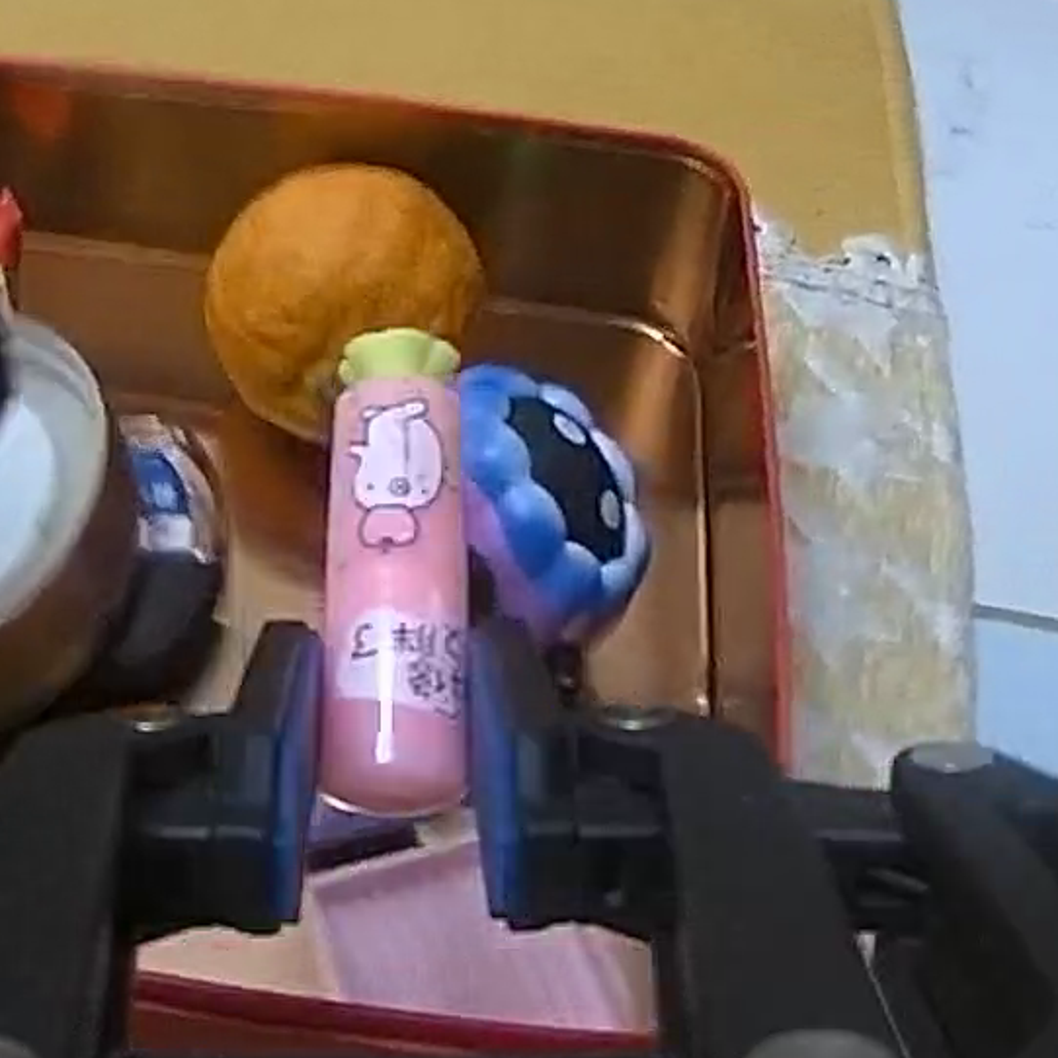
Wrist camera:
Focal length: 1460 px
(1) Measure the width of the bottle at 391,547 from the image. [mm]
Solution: 15 mm
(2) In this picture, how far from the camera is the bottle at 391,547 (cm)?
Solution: 15.9 cm
